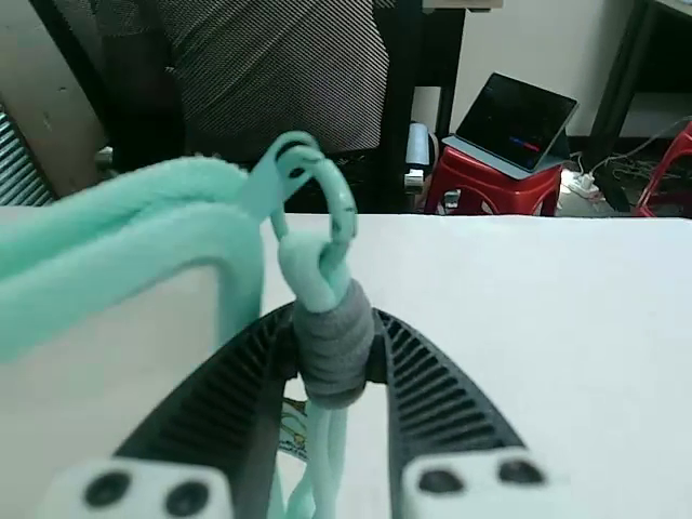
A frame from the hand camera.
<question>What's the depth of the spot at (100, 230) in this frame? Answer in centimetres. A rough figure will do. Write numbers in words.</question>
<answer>ten centimetres</answer>
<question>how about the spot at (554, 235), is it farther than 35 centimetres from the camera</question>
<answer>yes</answer>
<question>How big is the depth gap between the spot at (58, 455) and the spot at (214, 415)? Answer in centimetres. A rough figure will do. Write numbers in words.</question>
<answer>seventeen centimetres</answer>
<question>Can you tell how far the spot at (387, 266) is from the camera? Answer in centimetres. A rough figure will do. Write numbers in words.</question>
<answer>forty centimetres</answer>
